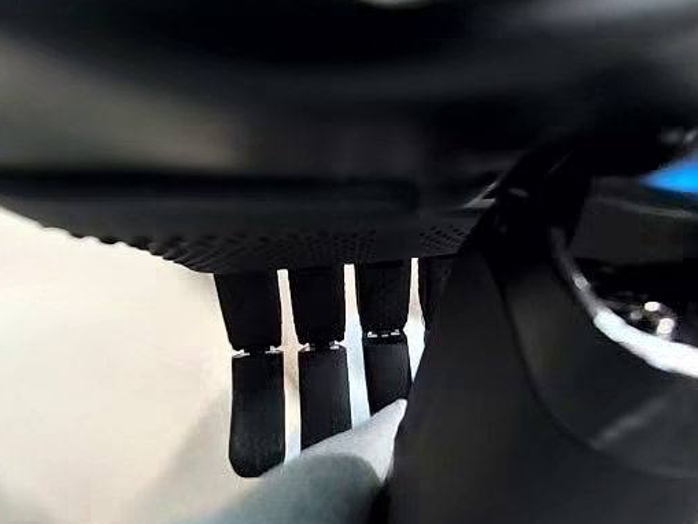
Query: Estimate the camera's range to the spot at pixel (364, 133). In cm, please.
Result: Roughly 5.9 centimetres.
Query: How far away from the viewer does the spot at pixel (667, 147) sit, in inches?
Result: 2.3 inches, roughly.
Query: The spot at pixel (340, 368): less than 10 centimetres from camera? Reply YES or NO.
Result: NO
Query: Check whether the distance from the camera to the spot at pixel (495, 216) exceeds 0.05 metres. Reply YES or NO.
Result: YES
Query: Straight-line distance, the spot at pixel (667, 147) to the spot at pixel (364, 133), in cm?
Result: Roughly 4.1 centimetres in a straight line.
